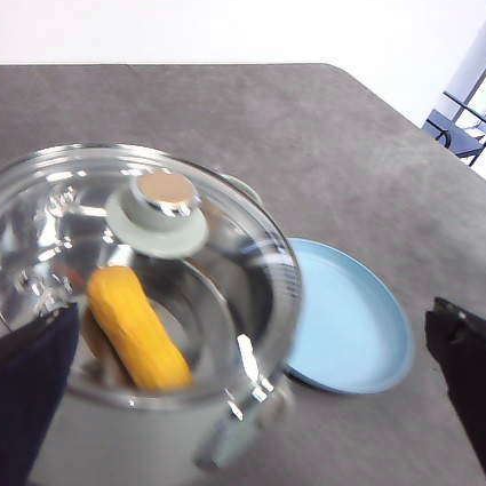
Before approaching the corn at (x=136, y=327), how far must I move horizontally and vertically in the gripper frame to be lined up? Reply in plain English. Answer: Shift 3 in to the left and 6 in down.
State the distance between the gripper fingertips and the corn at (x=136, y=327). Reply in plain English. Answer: Estimated at 11 in.
